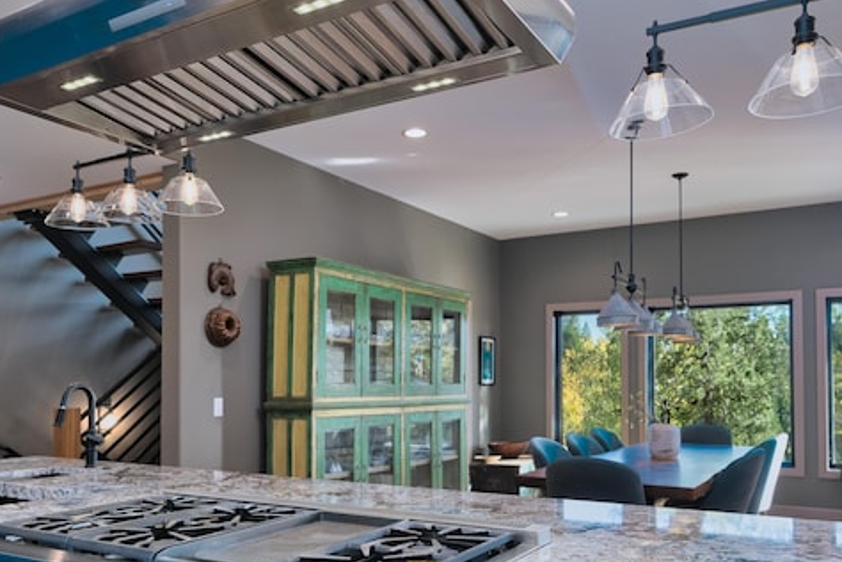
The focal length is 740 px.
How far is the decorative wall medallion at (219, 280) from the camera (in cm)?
410.5
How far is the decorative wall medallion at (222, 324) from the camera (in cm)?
408.6
